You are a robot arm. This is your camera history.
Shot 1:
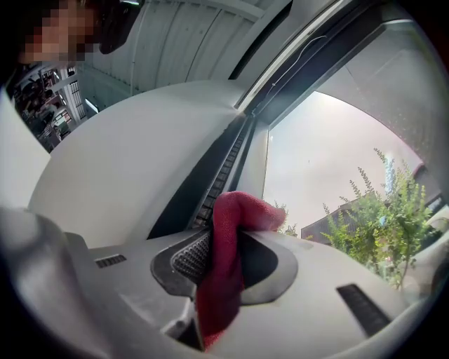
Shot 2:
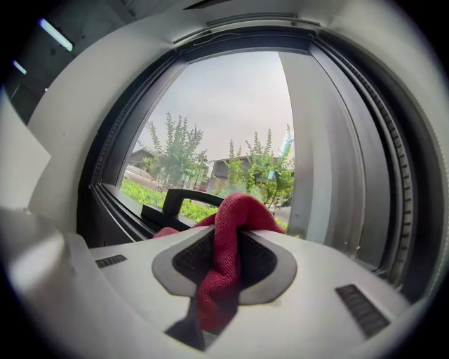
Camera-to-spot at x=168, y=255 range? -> 49mm.
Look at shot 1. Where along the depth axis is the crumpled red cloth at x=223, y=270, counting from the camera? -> 81mm.
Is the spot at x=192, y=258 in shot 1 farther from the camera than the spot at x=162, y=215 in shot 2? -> No.
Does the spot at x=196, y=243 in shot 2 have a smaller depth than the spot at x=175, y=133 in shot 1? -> Yes.
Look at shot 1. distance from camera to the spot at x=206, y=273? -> 83mm.
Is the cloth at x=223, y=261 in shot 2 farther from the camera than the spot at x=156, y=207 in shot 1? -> No.
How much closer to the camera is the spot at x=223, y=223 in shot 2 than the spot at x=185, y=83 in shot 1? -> 221mm.
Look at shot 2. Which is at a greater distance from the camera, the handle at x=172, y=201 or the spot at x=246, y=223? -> The handle at x=172, y=201.
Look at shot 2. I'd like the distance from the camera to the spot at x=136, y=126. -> 305mm.
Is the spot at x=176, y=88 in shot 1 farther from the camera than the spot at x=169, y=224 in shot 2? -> Yes.
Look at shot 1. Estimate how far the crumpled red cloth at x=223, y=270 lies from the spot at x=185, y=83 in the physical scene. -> 526mm.
